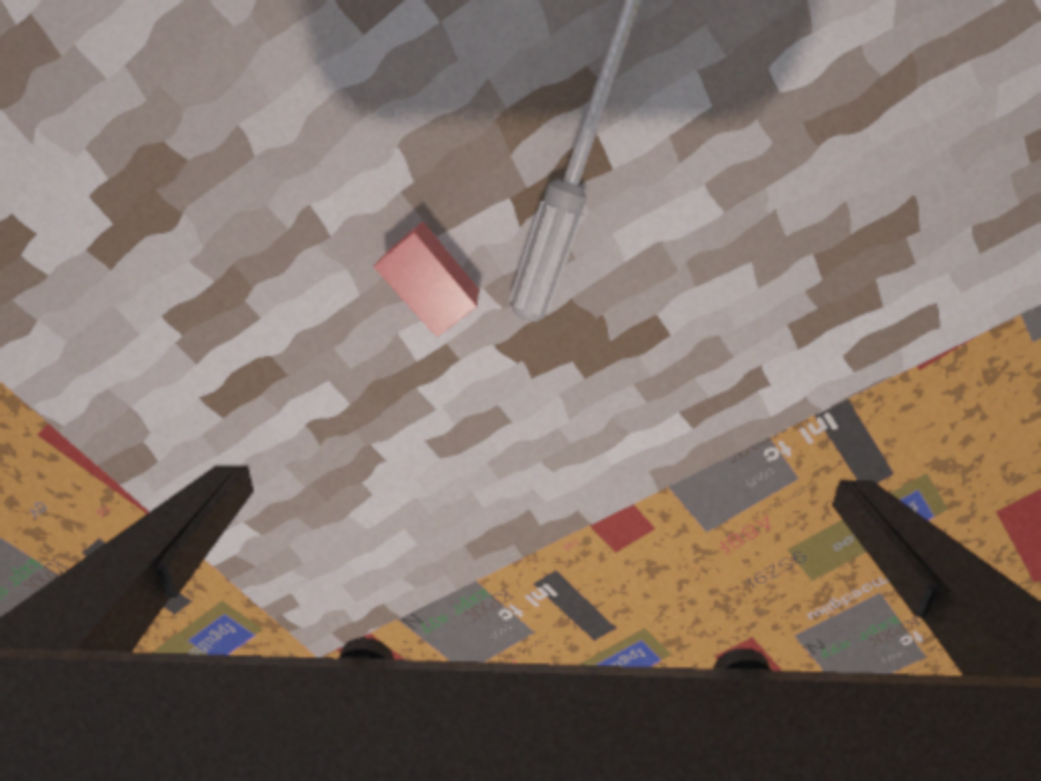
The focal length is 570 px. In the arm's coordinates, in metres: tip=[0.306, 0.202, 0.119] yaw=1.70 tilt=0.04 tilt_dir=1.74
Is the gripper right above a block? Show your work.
Block: at (430, 279)
Where the gripper would land: (523, 269)
Error right in the picture ≈ -0.038 m
Error up in the picture ≈ -0.001 m
Picture right, in the arm's axes = (cos(yaw), sin(yaw)) = (cos(1.70), sin(1.70)) = (-0.129, 0.992)
Picture up, in the arm's axes = (-sin(yaw), cos(yaw)) = (-0.992, -0.129)
Move = error right · picture right + error up · picture up = -0.038 · (-0.129, 0.992) + (-0.001) · (-0.992, -0.129) = (0.006, -0.038) m
New position = tip + move = (0.306, 0.202) + (0.006, -0.038) = (0.312, 0.164) m
Distance to move = √(0.006² + (-0.038)²) = 0.038 m
Lined up (within 0.02 m)? 0.038 ≥ 0.02, so no
